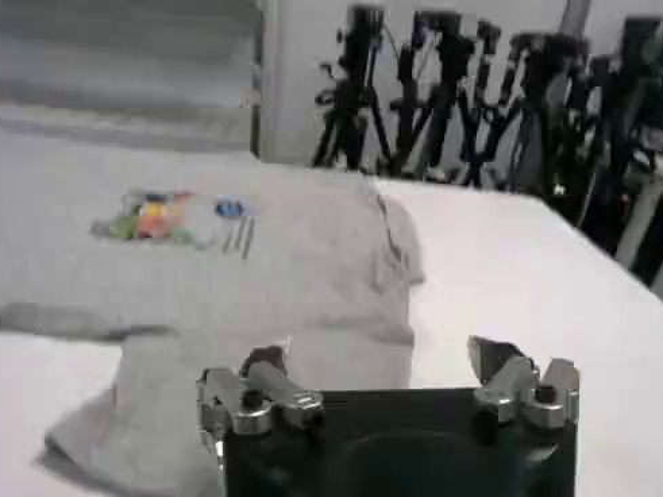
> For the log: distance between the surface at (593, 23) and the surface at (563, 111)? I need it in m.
0.63 meters
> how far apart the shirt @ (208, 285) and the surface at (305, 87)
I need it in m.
1.29 meters
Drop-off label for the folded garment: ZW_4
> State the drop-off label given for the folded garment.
ZW_4
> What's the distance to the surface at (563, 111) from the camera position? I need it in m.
1.23 meters
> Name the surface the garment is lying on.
A white table
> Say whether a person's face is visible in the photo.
No, there is no face in view.
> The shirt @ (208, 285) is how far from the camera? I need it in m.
0.37 meters
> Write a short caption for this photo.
Robot gripper facing a grey shirt
